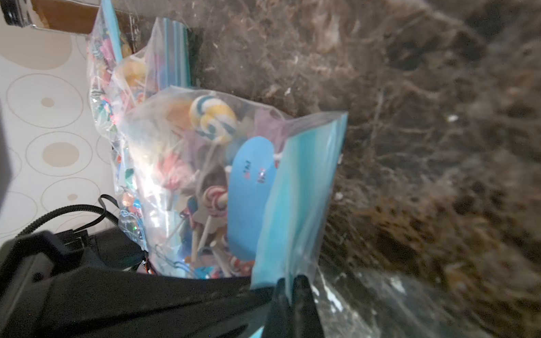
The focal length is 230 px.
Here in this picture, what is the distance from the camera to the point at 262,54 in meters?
0.107

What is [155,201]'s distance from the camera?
145 mm

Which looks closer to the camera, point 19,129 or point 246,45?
point 246,45

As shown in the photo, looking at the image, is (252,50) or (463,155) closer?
(463,155)

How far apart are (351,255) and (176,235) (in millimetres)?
101

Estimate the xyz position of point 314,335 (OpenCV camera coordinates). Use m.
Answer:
(0.013, 0.044, 0.066)

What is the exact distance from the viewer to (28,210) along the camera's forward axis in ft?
1.870

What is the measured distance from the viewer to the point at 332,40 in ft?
0.251

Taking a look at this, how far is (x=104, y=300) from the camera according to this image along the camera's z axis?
0.089 m

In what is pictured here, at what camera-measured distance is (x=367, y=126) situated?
2.87 inches

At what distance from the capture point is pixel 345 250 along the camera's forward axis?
9.0cm

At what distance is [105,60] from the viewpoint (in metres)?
0.281

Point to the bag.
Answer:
(193,182)

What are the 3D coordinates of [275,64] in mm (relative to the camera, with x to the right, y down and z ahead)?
(3, -44, 101)

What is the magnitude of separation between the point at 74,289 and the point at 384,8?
0.441 ft

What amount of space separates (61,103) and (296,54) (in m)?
0.611

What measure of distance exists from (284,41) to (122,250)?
39.6 cm

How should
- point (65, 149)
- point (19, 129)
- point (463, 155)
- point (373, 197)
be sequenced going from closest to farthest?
point (463, 155) < point (373, 197) < point (19, 129) < point (65, 149)
